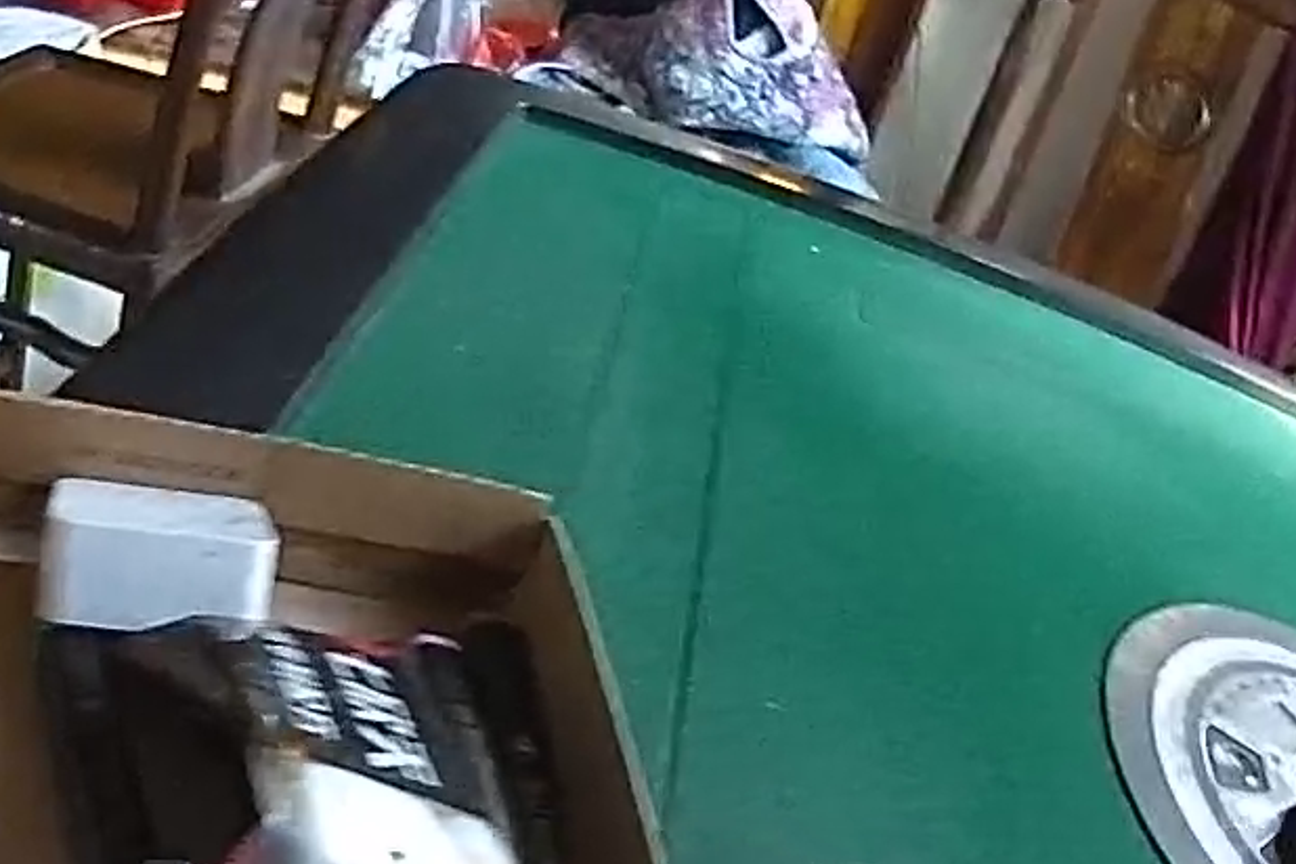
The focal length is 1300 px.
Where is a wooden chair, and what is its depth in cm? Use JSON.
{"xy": [191, 57], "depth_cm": 93.4}
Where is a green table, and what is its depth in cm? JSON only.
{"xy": [906, 523], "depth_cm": 45.2}
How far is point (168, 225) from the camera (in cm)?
105.2
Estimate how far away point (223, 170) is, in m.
1.118
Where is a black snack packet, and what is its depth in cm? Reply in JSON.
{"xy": [315, 722], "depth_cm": 22.4}
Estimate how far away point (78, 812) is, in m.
0.239
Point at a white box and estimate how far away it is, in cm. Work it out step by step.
Location: (162, 552)
Edge pixels: (38, 550), (276, 571)
Apparent span = √((276 - 38)² + (571 - 550)²) = 239 px
Real span ≈ 5.1 cm
Depth = focal length · real span / apparent span = 1300 · 5.1 / 239 = 27.7 cm
